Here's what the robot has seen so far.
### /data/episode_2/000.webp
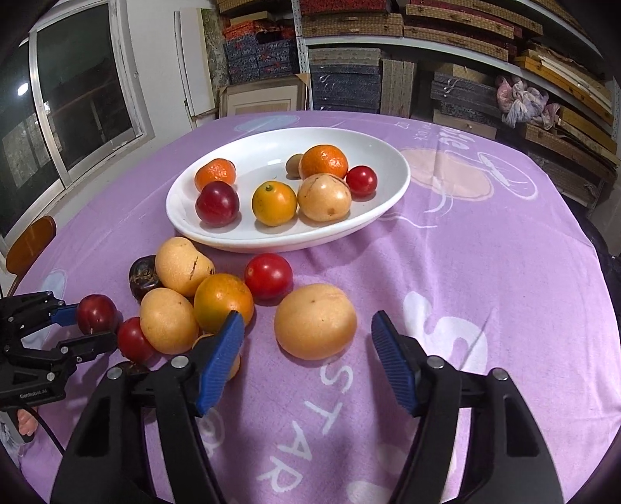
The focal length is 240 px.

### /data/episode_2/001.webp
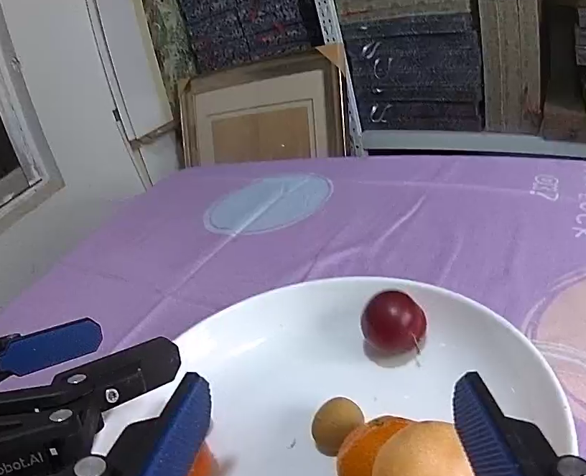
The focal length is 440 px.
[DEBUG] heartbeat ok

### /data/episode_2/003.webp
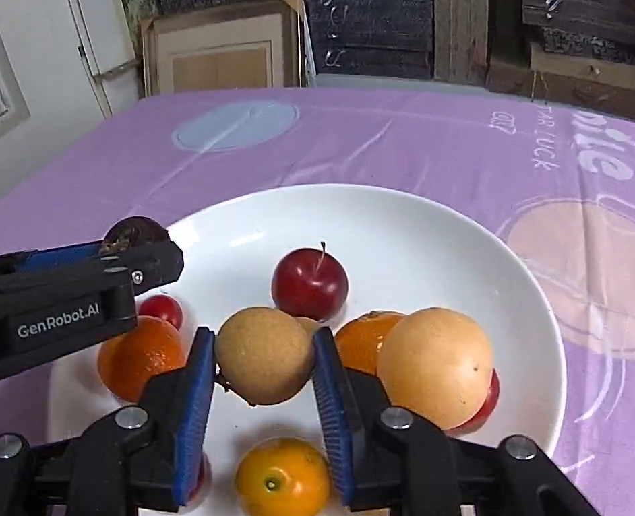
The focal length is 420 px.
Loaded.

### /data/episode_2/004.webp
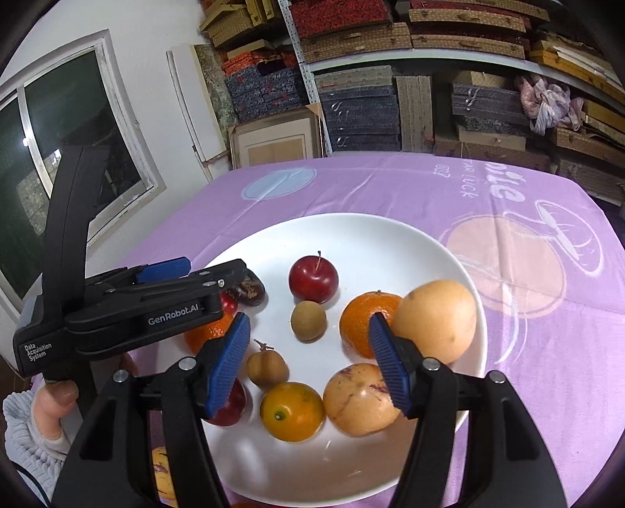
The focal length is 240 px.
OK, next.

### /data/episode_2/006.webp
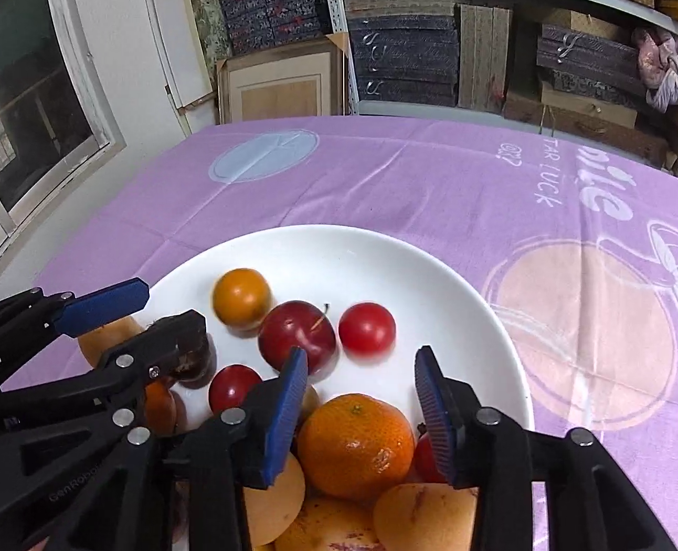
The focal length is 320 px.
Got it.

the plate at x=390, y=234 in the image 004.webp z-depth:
219 millimetres
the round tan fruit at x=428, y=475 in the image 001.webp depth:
132 millimetres
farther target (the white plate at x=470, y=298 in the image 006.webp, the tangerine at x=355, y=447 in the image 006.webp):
the white plate
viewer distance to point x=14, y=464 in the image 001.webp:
91 millimetres
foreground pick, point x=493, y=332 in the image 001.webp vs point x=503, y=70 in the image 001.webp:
point x=493, y=332 in the image 001.webp
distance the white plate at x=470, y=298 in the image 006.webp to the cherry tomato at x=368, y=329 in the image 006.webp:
56 millimetres
